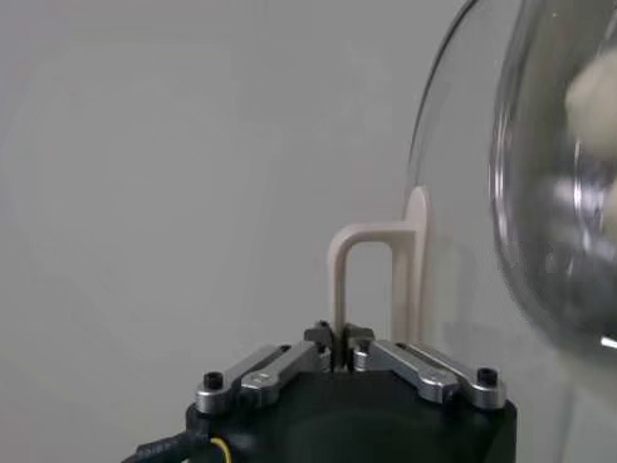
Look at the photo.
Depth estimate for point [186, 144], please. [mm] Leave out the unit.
518
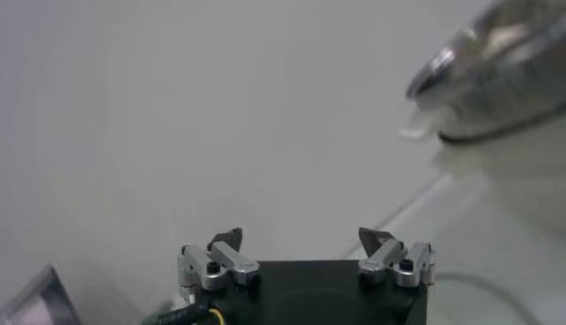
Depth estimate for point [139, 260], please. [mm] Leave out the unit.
694
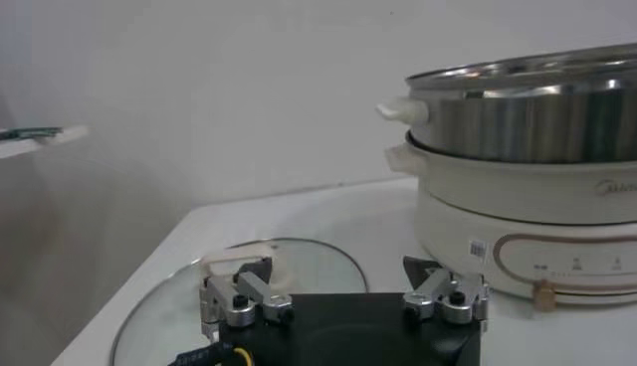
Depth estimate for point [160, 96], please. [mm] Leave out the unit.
641
